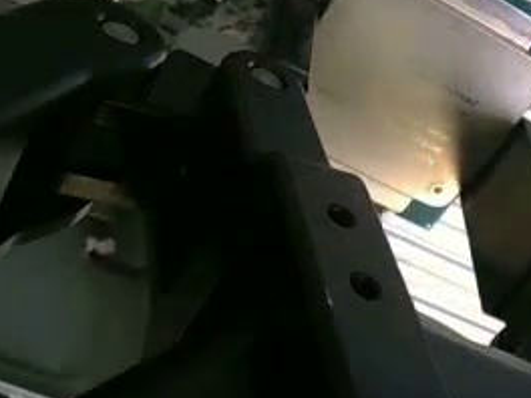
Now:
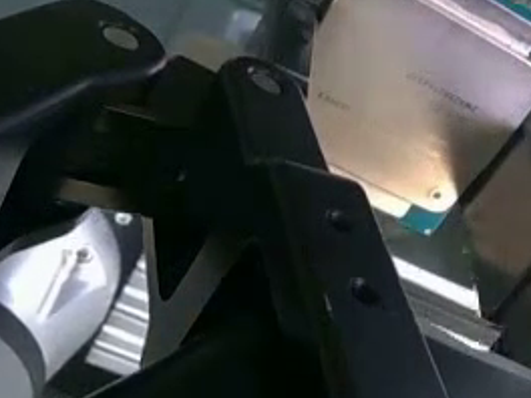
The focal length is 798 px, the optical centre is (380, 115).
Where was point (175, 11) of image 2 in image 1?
out of view
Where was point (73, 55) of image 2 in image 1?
on the gripper
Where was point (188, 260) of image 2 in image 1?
on the gripper
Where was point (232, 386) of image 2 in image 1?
on the gripper
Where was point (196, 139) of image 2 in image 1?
on the gripper
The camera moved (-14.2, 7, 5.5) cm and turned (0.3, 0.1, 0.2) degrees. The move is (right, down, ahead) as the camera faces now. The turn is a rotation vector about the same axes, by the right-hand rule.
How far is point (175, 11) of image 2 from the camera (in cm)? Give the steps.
Match in image 1: out of view, so can't triangulate
Depth ≈ 34.4 cm
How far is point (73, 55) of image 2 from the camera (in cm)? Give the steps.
Match in image 1: it moves with the camera, so can't triangulate
Depth ≈ 9.4 cm
